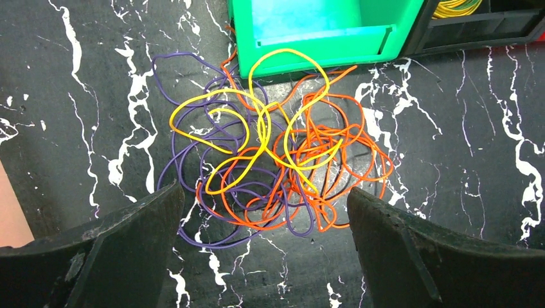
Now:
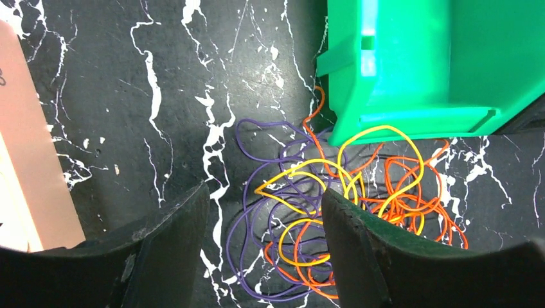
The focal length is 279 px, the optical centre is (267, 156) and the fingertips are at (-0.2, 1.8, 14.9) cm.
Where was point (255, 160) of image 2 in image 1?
[180, 106]
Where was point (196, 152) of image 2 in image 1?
[122, 102]
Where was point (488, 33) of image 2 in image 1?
out of view
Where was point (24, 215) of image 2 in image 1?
out of view
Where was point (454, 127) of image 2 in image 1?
[361, 50]
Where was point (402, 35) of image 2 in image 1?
out of view
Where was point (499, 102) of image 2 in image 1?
[393, 18]
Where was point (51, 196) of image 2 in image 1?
out of view
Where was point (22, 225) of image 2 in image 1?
out of view
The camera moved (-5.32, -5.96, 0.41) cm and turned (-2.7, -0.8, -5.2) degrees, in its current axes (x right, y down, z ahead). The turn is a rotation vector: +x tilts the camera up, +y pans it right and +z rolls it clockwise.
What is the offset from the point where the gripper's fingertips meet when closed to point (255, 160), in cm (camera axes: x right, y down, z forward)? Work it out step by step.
Match in image 1: (180, 106)
Lens distortion: small
With the camera's turn undone = (180, 106) rotated by (2.7, 0.8, 5.2) degrees = (189, 85)
Shift in y = 85 - 160 = -75 px
Pixels from centre = 85 - 156 = -71 px
Depth = (focal length * move down - pixels from centre * move ahead) / shift = (279 * (-5.96) - (-71) * 0.41) / (-75) = (-1662.84 - (-29.11)) / (-75) = -1633.73 / (-75) = 21.8 cm
Right of the camera = (x - centre x) * depth / focal length = (255 - 267) * 21.8 / 279 = -0.9 cm
Down from the camera = (y - centre y) * depth / focal length = (160 - 156) * 21.8 / 279 = 0.3 cm
From the fingertips = (right, down, depth) - fingertips = (-0.9, 0.3, 21.8) - (-0.2, 1.8, 14.9) = (-0.7, -1.5, 6.9) cm
Between the fingers? no
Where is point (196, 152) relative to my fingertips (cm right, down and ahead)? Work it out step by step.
Match in image 1: (122, 102)
Lens distortion: small
With the camera's turn undone = (122, 102) rotated by (2.7, 0.8, 5.2) degrees = (131, 76)
Shift in y = 76 - 152 = -76 px
Pixels from centre = 76 - 156 = -80 px
Depth = (focal length * move down - pixels from centre * move ahead) / shift = (279 * (-5.96) - (-80) * 0.41) / (-76) = (-1662.84 - (-32.8)) / (-76) = -1630.04 / (-76) = 21.4 cm
Right of the camera = (x - centre x) * depth / focal length = (196 - 267) * 21.4 / 279 = -5.4 cm
Down from the camera = (y - centre y) * depth / focal length = (152 - 156) * 21.4 / 279 = -0.3 cm
From the fingertips = (right, down, depth) - fingertips = (-5.4, -0.3, 21.4) - (-0.2, 1.8, 14.9) = (-5.2, -2.1, 6.5) cm
Between the fingers? no
